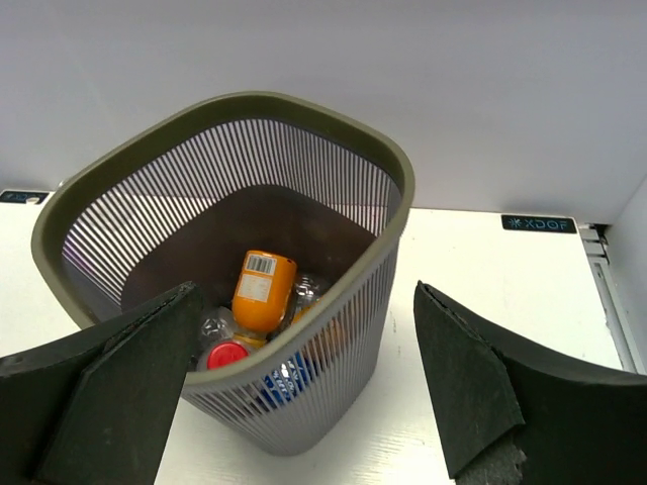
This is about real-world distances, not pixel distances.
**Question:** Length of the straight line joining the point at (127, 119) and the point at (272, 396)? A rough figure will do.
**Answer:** About 56 cm apart.

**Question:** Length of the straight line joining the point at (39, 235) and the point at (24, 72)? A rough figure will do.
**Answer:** About 48 cm apart.

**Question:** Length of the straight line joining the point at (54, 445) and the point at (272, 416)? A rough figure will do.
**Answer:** About 25 cm apart.

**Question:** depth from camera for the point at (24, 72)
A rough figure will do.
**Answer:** The point at (24, 72) sits about 60 cm away.

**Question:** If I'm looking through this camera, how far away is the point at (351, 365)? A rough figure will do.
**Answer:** The point at (351, 365) sits about 37 cm away.

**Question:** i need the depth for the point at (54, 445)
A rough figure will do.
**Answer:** Close to 7 cm.

